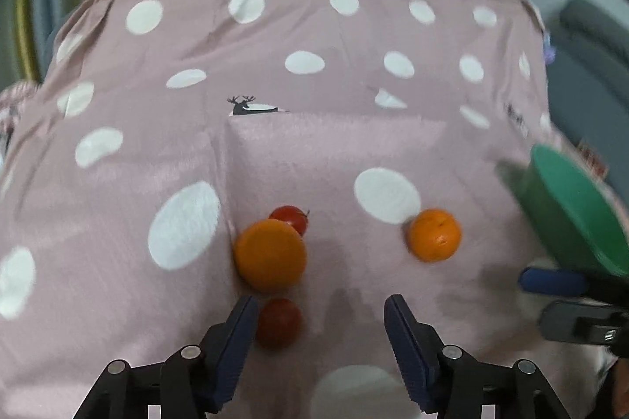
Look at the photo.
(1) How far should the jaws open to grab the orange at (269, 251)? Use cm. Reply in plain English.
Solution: From the image, the width of the orange at (269, 251) is estimated at 4.3 centimeters.
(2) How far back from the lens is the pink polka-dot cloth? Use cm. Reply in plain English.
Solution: The pink polka-dot cloth is at a depth of 30.4 centimeters.
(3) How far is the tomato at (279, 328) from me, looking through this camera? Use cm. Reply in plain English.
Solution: The camera depth at the tomato at (279, 328) is 14.3 centimeters.
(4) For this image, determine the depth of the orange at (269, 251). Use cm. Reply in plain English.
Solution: The orange at (269, 251) is at a depth of 15.0 centimeters.
